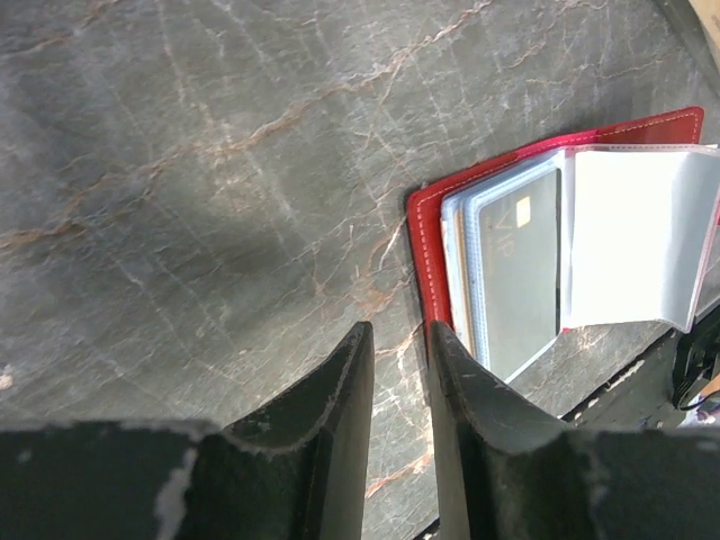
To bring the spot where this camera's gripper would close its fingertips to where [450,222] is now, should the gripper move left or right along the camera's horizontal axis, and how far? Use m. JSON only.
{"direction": "right", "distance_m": 0.020}

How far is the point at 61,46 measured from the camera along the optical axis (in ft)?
0.359

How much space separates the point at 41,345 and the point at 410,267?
113mm

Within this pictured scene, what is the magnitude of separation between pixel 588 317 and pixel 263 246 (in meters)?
0.166

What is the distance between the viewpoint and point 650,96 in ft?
0.773

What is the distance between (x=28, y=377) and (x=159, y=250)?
0.043 m

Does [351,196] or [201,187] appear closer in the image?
[201,187]

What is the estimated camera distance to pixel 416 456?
218 millimetres

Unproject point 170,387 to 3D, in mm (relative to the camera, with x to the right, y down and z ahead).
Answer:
(-54, 34, 145)

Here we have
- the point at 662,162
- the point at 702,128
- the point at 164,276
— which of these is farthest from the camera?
the point at 702,128

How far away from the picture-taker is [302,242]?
15.4cm

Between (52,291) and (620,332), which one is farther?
(620,332)

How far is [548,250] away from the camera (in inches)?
7.97

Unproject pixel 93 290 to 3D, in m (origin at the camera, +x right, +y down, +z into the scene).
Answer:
(-0.066, 0.005, 0.127)

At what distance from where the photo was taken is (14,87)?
0.353ft

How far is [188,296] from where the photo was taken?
0.460 feet

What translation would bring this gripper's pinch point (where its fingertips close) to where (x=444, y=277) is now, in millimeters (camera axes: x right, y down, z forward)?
(20, -16, 36)

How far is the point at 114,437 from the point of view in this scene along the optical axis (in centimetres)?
3.5

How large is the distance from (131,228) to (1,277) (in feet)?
0.092

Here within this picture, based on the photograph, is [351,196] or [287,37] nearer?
[287,37]

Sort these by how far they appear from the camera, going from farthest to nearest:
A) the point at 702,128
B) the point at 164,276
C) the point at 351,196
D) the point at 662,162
the point at 702,128 → the point at 662,162 → the point at 351,196 → the point at 164,276

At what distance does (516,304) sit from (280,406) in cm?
13.9

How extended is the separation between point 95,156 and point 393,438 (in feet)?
0.494

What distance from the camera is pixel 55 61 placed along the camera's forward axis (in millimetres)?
110

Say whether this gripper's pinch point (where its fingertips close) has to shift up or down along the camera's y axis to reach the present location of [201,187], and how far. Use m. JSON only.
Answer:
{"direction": "up", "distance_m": 0.041}

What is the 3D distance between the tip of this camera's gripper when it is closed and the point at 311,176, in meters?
0.054

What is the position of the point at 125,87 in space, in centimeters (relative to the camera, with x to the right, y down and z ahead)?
(-5.4, -4.2, 11.7)
